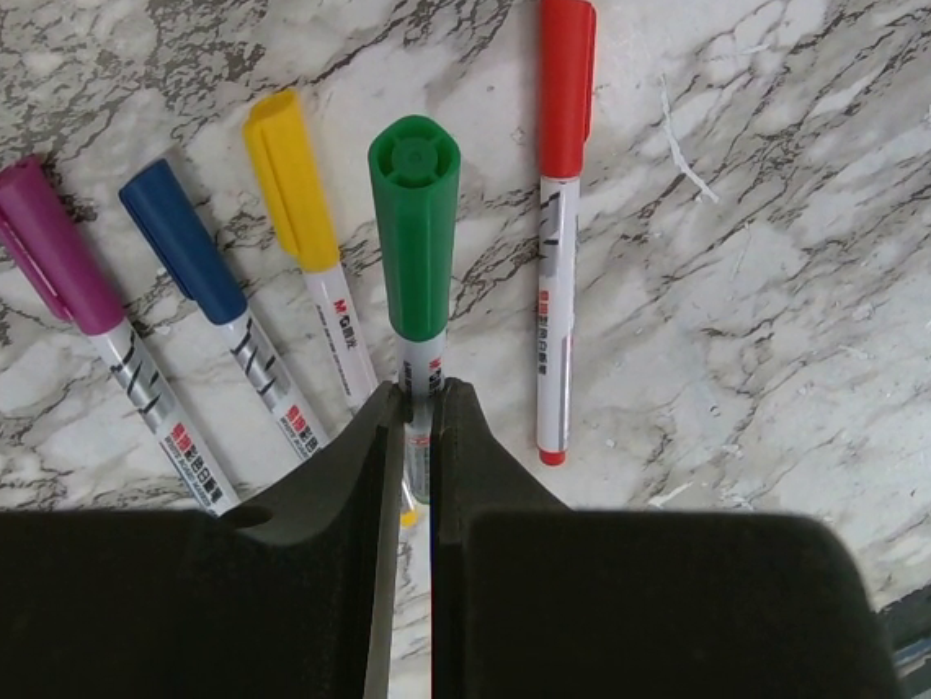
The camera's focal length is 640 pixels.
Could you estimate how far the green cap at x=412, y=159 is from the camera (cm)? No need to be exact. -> Roughly 9 centimetres from the viewpoint.
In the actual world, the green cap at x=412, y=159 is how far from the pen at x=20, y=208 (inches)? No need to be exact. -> Estimated: 4 inches.
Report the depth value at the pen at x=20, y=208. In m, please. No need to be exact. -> It's 0.14 metres away.
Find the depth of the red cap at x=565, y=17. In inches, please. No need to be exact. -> It's about 6 inches away.
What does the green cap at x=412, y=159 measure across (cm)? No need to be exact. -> Around 1 centimetre across.
